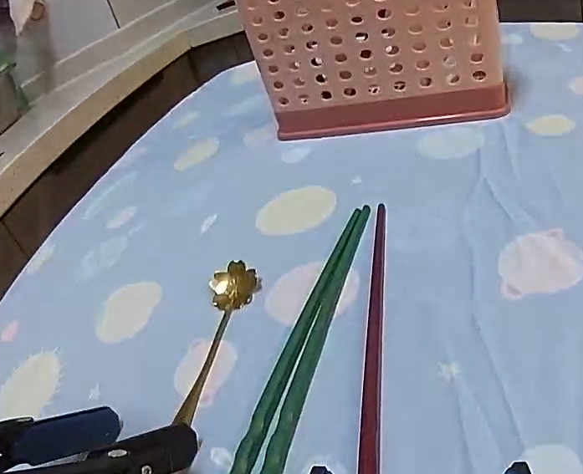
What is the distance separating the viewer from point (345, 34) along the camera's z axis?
0.35 metres

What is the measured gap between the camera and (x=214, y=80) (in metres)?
0.65

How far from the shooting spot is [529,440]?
153mm

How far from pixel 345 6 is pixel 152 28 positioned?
0.82m

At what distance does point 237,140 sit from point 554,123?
0.26 m

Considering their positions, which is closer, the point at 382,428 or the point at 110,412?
the point at 382,428

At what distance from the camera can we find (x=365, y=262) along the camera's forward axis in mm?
261

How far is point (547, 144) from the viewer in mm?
298

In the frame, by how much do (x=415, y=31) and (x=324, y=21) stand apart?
0.205ft

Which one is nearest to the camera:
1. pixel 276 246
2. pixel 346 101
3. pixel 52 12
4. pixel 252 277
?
pixel 252 277

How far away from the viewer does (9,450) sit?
0.18 metres

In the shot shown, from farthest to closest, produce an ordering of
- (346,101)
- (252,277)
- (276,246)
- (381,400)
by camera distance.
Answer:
(346,101) → (276,246) → (252,277) → (381,400)

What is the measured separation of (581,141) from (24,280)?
0.45m

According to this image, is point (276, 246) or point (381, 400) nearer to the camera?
point (381, 400)

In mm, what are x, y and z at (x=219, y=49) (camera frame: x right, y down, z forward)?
(-146, -350, 920)

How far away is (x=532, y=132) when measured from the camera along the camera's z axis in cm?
31.5

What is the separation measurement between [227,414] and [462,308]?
11.2 centimetres

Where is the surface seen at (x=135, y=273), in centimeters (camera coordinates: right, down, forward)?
(-10.5, 2.0, 33.7)

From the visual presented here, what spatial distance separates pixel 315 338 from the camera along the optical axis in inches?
9.02

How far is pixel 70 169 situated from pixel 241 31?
0.40 m

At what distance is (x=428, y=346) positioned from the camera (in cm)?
20.3

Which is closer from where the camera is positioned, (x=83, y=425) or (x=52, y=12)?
(x=83, y=425)

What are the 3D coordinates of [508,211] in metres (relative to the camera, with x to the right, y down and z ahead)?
(0.112, -0.016, 0.255)
